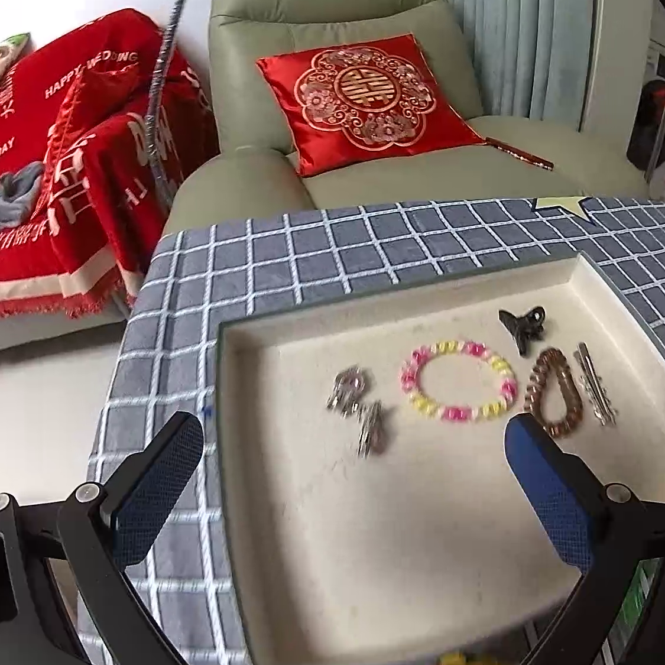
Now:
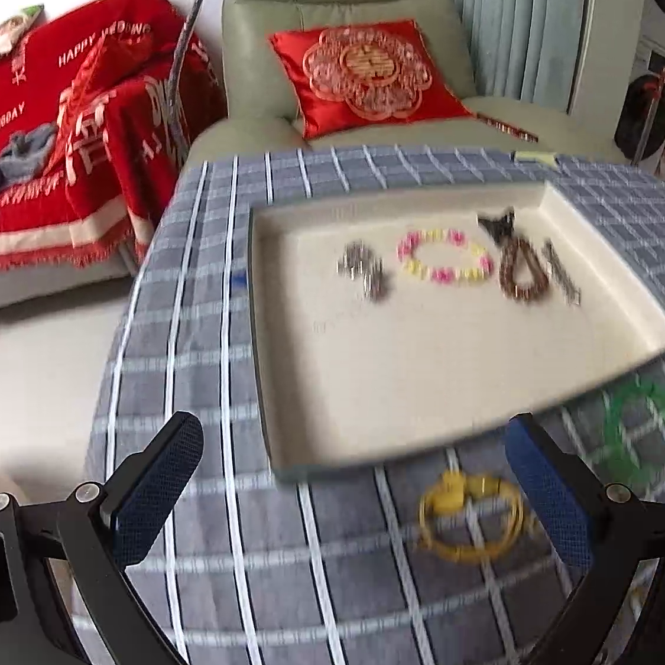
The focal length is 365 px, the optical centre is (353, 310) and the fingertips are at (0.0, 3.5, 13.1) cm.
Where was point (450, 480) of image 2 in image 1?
[449, 661]
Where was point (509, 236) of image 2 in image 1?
[537, 341]
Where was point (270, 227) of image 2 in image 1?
[247, 340]
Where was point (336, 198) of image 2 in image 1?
[327, 304]
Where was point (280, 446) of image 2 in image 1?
[267, 647]
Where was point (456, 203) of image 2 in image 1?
[473, 295]
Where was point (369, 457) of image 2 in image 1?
[369, 658]
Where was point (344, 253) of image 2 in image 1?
[336, 384]
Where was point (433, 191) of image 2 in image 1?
[445, 284]
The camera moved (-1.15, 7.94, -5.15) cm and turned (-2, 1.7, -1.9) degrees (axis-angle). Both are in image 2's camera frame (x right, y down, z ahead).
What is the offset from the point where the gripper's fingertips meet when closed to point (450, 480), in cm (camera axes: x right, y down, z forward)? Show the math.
Same point in image 1: (449, 661)
Lens distortion: too large to triangulate
Depth by eye ≈ 16.4 cm
Right of the camera ≈ 4.8 cm
Down from the camera ≈ 8.5 cm
Offset = (right, down, depth) − fingertips = (4.8, 8.5, 16.4) − (0.0, 3.5, 13.1) = (4.8, 5.0, 3.3) cm
Between the fingers? no
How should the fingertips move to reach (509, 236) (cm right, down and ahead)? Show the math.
Same point in image 1: (537, 341)
Lens distortion: too large to triangulate
Depth by eye ≈ 27.8 cm
Right of the camera ≈ 12.8 cm
Down from the camera ≈ -6.1 cm
Offset = (right, down, depth) − fingertips = (12.8, -6.1, 27.8) − (0.0, 3.5, 13.1) = (12.8, -9.6, 14.7) cm
Between the fingers? no
